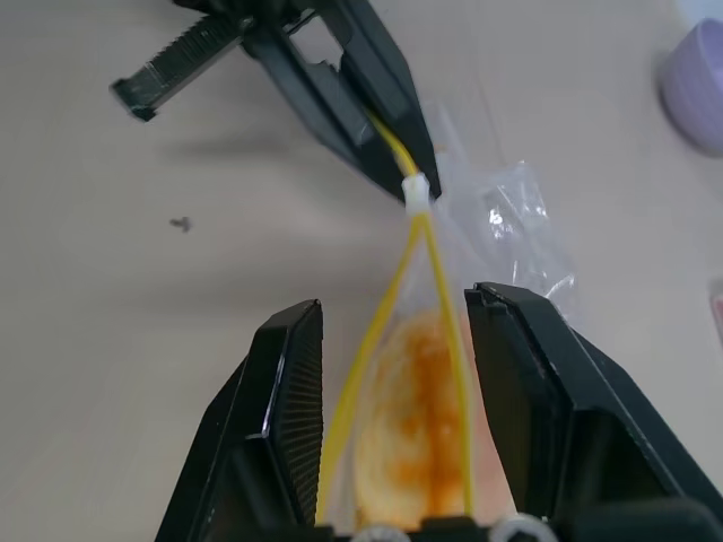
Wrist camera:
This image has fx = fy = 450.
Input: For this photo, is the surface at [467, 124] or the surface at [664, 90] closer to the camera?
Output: the surface at [467, 124]
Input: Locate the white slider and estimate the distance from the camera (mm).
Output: [415, 189], 142 mm
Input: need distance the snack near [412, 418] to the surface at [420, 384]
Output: 13 mm
